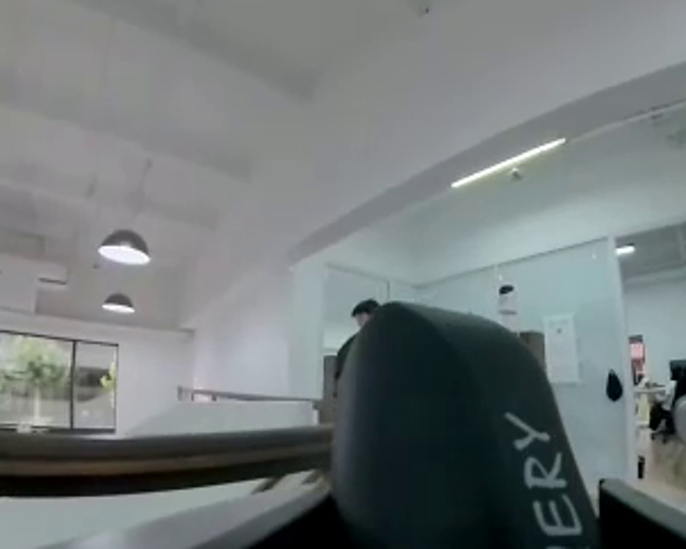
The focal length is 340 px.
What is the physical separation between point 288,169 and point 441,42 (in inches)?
71.26

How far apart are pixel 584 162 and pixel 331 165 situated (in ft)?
7.979

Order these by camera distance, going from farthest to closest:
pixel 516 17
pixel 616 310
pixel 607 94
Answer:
pixel 616 310 → pixel 516 17 → pixel 607 94

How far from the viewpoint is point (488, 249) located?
3.551 metres

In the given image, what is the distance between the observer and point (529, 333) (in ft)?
3.710

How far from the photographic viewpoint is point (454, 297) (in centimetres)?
389.5

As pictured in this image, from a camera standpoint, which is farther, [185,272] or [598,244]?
[185,272]

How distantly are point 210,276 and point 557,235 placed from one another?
4.422 m

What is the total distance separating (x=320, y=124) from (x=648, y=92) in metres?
2.509

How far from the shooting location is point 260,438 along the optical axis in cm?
55.8

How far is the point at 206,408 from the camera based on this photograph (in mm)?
1960

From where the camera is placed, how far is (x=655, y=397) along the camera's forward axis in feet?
11.409

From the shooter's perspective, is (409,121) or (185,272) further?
(185,272)

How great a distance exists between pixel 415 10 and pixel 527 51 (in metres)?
1.156

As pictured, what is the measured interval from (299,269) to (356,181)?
1.444 metres

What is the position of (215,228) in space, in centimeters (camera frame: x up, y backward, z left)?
(66.4, -523.9, 185.7)

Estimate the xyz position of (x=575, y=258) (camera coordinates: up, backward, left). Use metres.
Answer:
(0.208, -2.718, -2.140)

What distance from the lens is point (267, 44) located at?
109.81 inches

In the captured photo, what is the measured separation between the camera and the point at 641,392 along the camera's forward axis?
3717mm

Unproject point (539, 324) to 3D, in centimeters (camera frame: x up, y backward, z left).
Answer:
(-46.7, -289.8, -185.9)

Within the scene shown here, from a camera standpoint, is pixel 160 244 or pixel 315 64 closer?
pixel 315 64

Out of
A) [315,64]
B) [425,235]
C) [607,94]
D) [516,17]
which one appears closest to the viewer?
[607,94]

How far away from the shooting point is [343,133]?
2595 mm
